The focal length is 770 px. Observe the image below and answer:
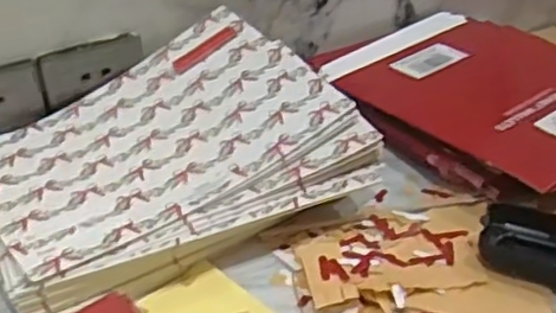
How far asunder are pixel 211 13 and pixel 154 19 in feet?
0.169

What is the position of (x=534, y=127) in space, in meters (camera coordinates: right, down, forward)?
(0.205, -0.023, 0.601)

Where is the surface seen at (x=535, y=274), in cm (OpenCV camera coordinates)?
(18.0, 8.2, 52.5)

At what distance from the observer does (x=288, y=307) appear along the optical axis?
0.513 m

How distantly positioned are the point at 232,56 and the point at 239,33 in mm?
27

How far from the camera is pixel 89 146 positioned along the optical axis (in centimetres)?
59.5

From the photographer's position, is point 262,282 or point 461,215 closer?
point 262,282

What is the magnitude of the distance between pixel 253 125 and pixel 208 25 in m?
0.128

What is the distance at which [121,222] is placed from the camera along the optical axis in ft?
1.710

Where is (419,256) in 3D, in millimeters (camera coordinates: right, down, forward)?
(101, 71, 540)

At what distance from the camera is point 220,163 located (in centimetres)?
56.4

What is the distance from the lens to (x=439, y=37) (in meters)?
0.774

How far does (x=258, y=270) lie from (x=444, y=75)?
273 mm

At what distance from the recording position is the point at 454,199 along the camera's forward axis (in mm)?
606

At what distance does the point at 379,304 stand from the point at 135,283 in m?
0.159

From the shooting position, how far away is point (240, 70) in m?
0.625

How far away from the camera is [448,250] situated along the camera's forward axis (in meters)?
0.542

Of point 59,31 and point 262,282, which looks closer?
point 262,282

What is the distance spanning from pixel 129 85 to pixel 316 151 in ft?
0.580

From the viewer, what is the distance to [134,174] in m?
0.562
